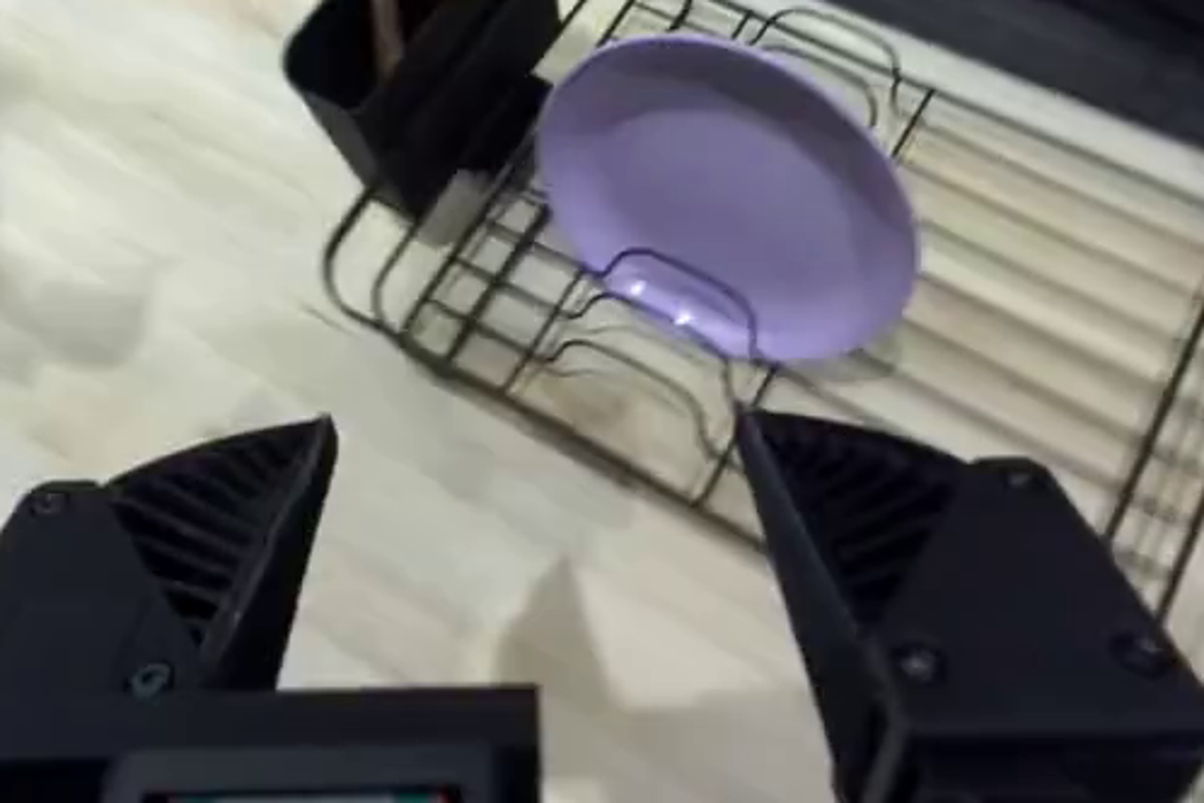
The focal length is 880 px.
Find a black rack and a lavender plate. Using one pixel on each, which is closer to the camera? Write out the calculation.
Black rack: at (479, 293), depth ≈ 48.1 cm
Lavender plate: at (726, 197), depth ≈ 39.4 cm
Compare the depths: 39.4 < 48.1
Answer: lavender plate
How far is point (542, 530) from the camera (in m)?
0.436
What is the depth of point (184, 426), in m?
0.471
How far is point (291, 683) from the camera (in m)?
0.424
